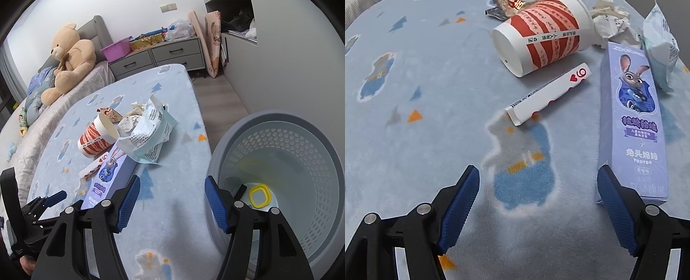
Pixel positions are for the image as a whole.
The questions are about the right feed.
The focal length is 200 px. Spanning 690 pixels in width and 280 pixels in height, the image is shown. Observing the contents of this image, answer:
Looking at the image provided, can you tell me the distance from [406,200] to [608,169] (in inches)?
5.89

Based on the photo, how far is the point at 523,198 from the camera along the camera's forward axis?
13.7 centimetres

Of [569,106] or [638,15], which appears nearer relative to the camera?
[569,106]

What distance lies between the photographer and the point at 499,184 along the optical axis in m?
0.14

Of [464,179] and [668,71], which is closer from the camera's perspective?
[464,179]

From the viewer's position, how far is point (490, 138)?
160mm

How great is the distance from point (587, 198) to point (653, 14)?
20.8cm

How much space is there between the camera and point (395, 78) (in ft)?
0.67

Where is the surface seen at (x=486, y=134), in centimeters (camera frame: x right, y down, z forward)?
(-2.5, -0.5, 16.2)

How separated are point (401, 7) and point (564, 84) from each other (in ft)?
1.41

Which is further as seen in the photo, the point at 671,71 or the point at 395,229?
the point at 671,71

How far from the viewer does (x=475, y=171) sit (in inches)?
4.46

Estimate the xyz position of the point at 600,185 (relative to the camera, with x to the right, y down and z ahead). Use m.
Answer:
(0.048, 0.027, 0.107)

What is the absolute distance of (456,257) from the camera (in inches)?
4.66

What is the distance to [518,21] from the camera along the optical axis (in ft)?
0.48

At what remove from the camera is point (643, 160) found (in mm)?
109

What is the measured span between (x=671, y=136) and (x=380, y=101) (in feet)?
1.02
